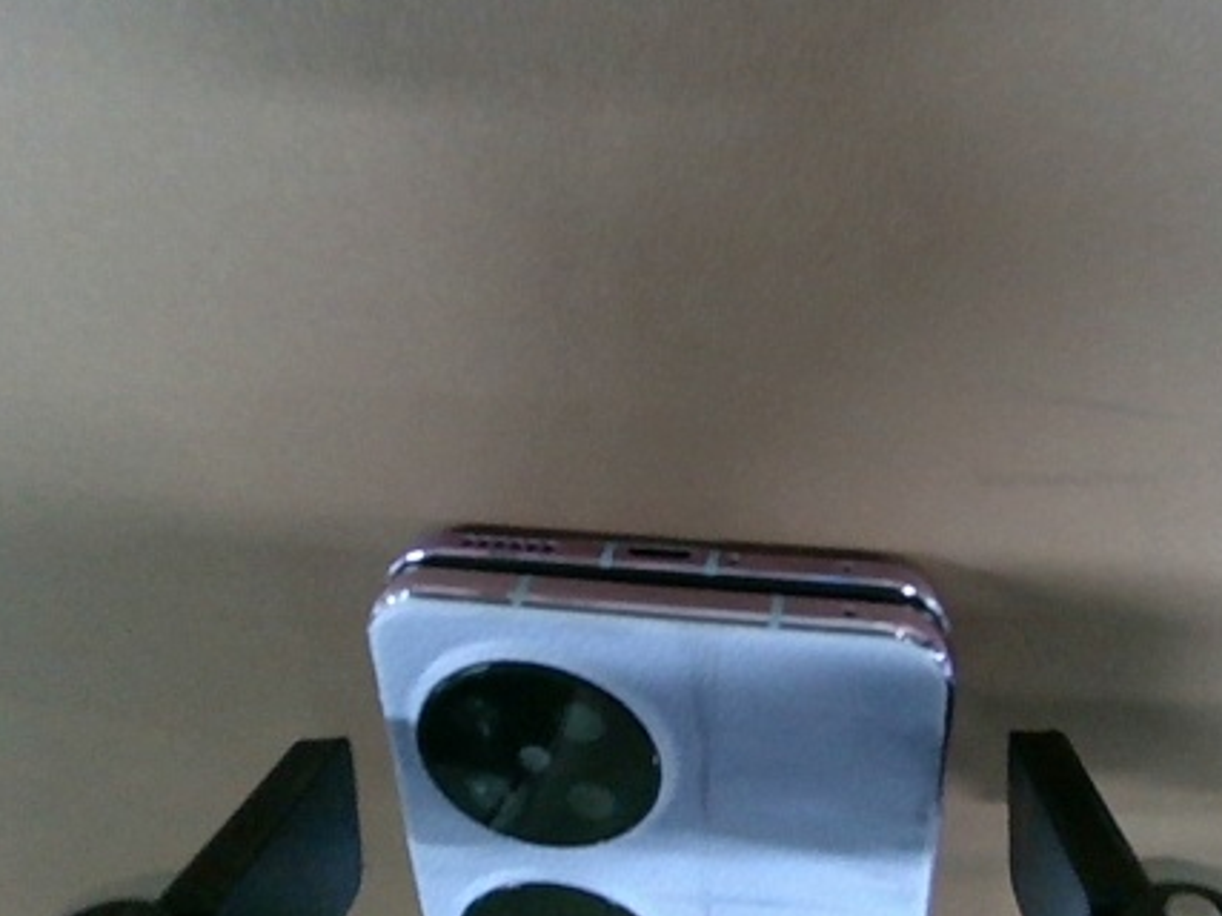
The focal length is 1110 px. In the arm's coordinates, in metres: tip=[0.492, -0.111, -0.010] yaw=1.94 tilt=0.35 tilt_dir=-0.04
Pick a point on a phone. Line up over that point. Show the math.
Phone: pixel (659, 808)
Spot straight below the gripper: (683, 754)
Gap right in the picture ≈ 0.000 m
Gap up in the picture ≈ 0.004 m
Picture right, in the arm's axes = (cos(yaw), sin(yaw)) = (cos(1.94), sin(1.94)) = (-0.361, 0.933)
Picture up, in the arm's axes = (-sin(yaw), cos(yaw)) = (-0.933, -0.361)
Move = gap right · picture right + gap up · picture up = 0.000 · (-0.361, 0.933) + 0.004 · (-0.933, -0.361) = (-0.004, -0.001) m
Target = tip + move = (0.492, -0.111) + (-0.004, -0.001) = (0.488, -0.112) m
Distance to move = √((-0.004)² + (-0.001)²) = 0.004 m
Lined up before moving (within 0.02 m)? 0.004 < 0.02, so yes
